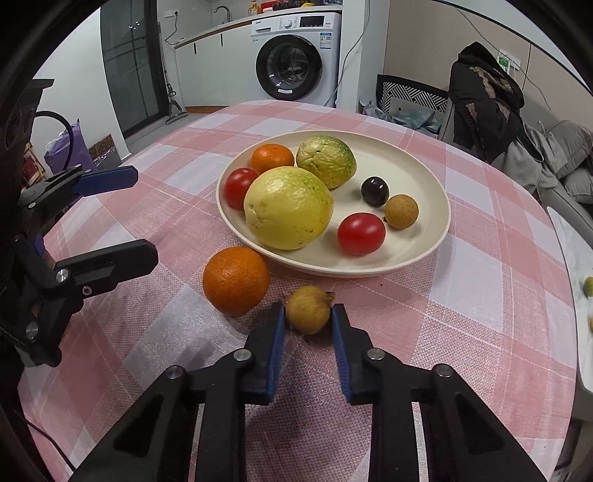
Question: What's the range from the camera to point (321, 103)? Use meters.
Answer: 1.167

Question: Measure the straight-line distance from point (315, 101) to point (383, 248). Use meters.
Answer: 1.399

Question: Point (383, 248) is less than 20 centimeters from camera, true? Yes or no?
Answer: Yes

